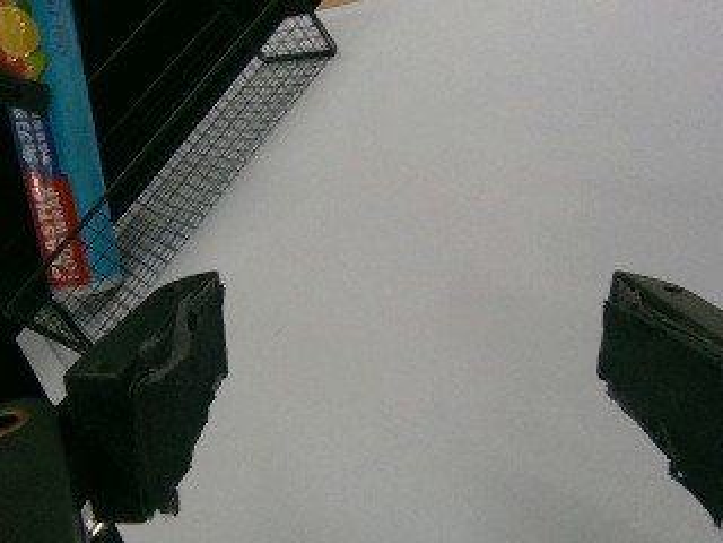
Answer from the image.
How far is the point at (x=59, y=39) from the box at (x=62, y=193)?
4.6 inches.
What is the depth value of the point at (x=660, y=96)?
10.0 inches.
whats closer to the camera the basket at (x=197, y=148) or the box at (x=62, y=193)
The box.
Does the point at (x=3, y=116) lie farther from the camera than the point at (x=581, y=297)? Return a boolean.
True
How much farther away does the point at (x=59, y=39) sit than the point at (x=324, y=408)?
4.5 inches.
